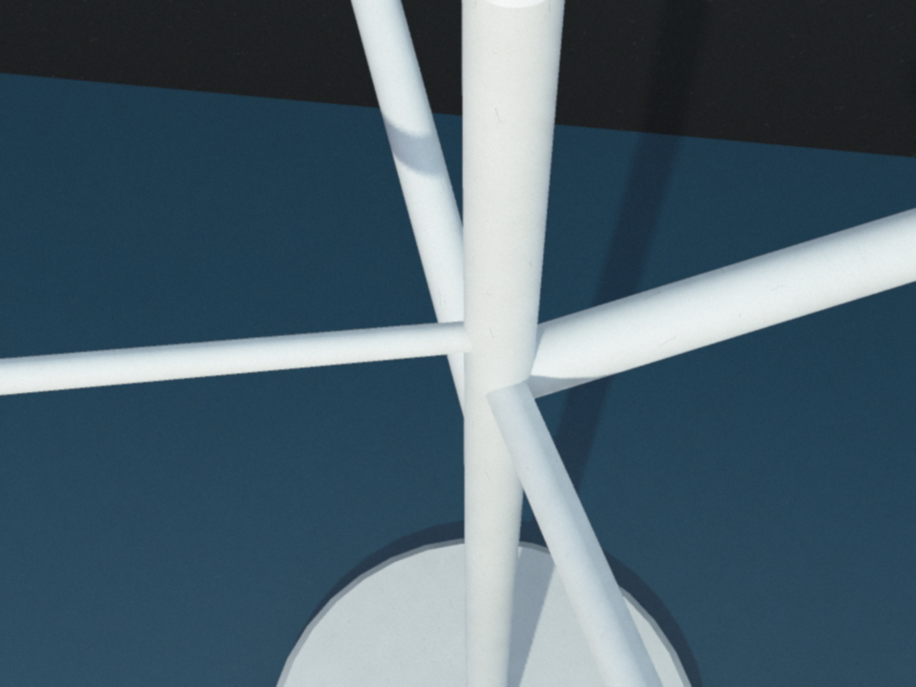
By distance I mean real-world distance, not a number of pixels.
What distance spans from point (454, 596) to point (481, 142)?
383 mm

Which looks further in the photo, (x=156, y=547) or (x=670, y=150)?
(x=670, y=150)

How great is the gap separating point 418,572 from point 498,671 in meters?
0.14

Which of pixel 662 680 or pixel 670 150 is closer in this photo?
pixel 662 680

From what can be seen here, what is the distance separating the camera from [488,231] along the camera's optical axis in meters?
0.24

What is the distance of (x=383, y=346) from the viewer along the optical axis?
26.7cm

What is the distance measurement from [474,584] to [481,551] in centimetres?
2.6

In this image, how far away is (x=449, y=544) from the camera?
592 mm

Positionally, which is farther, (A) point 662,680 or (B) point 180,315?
(B) point 180,315

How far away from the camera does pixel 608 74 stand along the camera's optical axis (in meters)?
0.65

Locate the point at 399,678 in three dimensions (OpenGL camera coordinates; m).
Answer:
(-0.020, -0.114, -0.571)

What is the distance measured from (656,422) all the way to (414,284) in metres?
0.11

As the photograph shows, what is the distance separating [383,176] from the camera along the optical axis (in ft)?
2.21

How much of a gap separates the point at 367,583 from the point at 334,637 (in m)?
0.02

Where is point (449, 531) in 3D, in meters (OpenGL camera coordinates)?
(-0.003, -0.068, -0.608)

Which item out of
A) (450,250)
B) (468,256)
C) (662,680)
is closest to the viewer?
(468,256)

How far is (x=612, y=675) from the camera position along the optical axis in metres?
0.24

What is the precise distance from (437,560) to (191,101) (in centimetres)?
22.6

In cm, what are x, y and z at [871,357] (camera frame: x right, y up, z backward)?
(15.6, -0.5, -63.7)

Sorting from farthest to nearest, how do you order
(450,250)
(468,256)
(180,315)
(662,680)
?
(180,315) → (662,680) → (450,250) → (468,256)

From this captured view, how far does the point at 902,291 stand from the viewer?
0.65m

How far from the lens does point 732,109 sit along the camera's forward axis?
659 mm

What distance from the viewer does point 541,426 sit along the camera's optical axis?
0.28m
